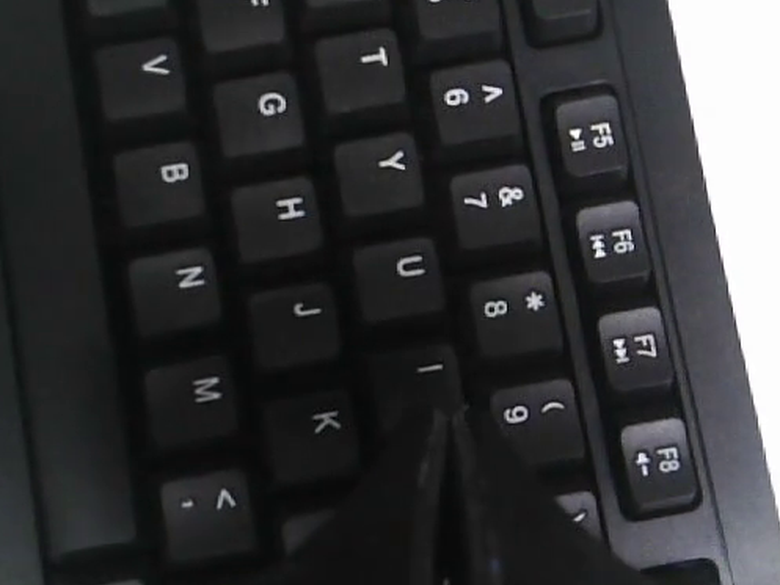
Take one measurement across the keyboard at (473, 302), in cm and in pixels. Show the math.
True size ≈ 12.2 cm
Edges: (11, 321), (723, 293)
Apparent size = √((723 − 11)² + (321 − 293)²) = 713 px
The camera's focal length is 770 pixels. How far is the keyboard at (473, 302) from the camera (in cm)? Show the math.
Distance = focal length × true size / apparent size = 770 × 12.2 / 713 = 13.2 cm
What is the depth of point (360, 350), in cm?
13.2
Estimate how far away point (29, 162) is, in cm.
13.4
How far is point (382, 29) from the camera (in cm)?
13.8
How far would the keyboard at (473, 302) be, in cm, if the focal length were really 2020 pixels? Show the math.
Distance = focal length × true size / apparent size = 2020 × 12.2 / 713 = 34.6 cm
